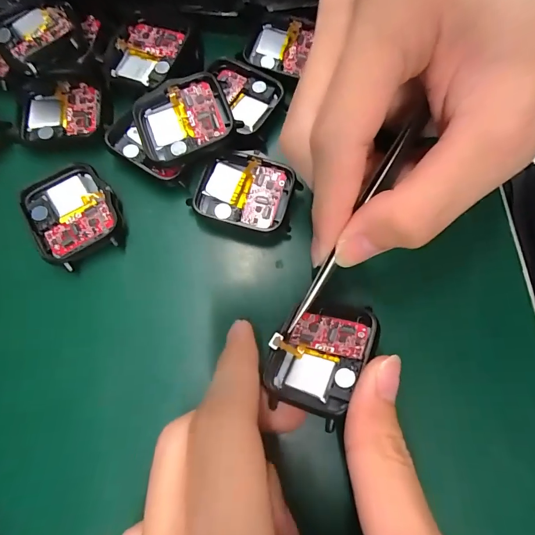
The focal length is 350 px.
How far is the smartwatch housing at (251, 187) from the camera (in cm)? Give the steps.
Opposite edges: (202, 173), (288, 208)
Actual size ≈ 4.3 cm
Apparent size = √((288 − 202)² + (208 − 173)²) = 93 px
Depth = focal length × actual size / apparent size = 350 × 4.3 / 93 = 16.2 cm
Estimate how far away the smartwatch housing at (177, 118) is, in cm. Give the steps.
Opposite edges: (138, 134), (226, 101)
Actual size ≈ 4.4 cm
Apparent size = √((226 − 138)² + (134 − 101)²) = 94 px
Depth = focal length × actual size / apparent size = 350 × 4.4 / 94 = 16.4 cm
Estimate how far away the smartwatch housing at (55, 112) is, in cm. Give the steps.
Opposite edges: (18, 111), (102, 111)
Actual size ≈ 4.2 cm
Apparent size = 102 − 18 = 84 px
Depth = focal length × actual size / apparent size = 350 × 4.2 / 84 = 17.5 cm
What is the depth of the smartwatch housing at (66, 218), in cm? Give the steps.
Opposite edges: (31, 184), (74, 271)
Actual size ≈ 4.4 cm
Apparent size = √((74 − 31)² + (271 − 184)²) = 97 px
Depth = focal length × actual size / apparent size = 350 × 4.4 / 97 = 15.9 cm
